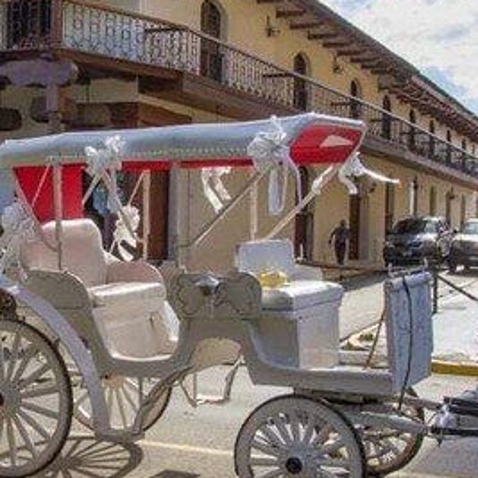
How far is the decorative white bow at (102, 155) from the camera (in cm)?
649.6
